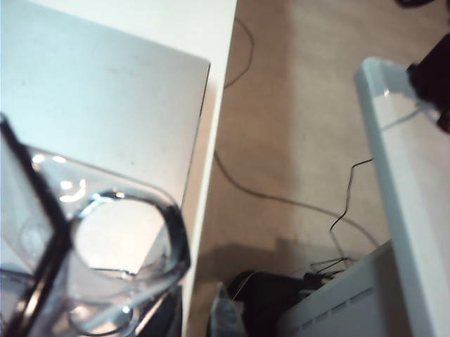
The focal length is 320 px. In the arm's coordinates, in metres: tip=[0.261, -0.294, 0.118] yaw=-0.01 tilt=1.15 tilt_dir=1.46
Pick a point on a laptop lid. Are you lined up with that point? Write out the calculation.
Laptop lid: at (105, 90)
Spot straight below the gripper: (176, 335)
Offset right in the picture ≈ -0.066 m
Offset up in the picture ≈ 0.144 m
Picture right, in the arm's axes = (cos(yaw), sin(yaw)) = (cos(-0.01), sin(-0.01)) = (1.000, -0.010)
Picture up, in the arm's axes = (-sin(yaw), cos(yaw)) = (0.010, 1.000)
Move = offset right × picture right + offset up × picture up = -0.066 × (1.000, -0.010) + 0.144 × (0.010, 1.000) = (-0.065, 0.145) m
Goal = tip + move = (0.261, -0.294) + (-0.065, 0.145) = (0.196, -0.149) m
Distance to move = √((-0.065)² + 0.145²) = 0.159 m
Lined up (within 0.02 m)? 0.159 ≥ 0.02, so no
